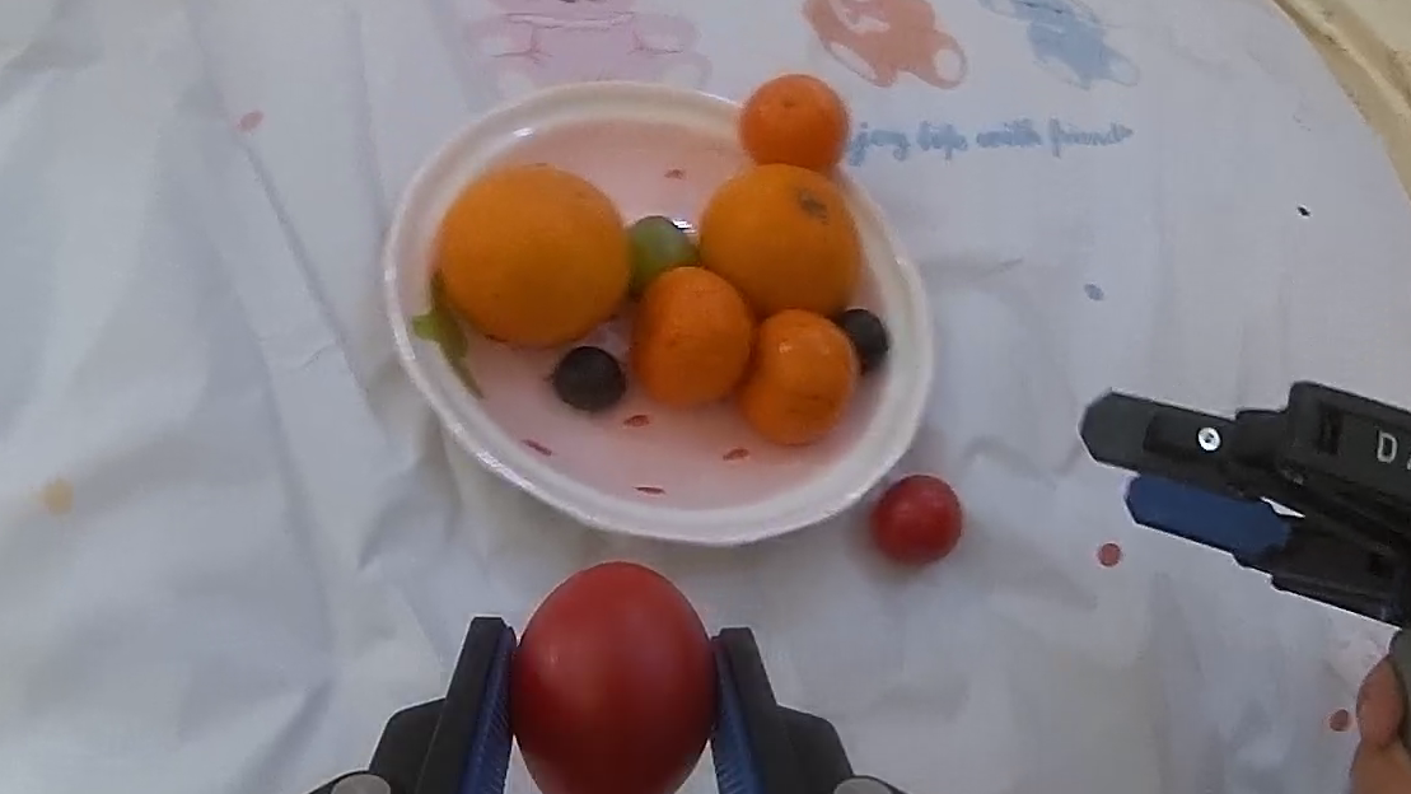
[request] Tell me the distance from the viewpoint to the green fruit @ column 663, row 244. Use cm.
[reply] 27.0 centimetres
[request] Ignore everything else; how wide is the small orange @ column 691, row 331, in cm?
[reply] 3.8 centimetres
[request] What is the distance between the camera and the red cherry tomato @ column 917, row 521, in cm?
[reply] 24.6 centimetres
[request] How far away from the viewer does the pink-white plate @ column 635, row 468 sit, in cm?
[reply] 25.6 centimetres
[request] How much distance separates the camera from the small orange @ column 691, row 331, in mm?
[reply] 244 millimetres
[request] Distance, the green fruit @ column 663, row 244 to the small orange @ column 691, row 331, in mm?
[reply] 45 millimetres
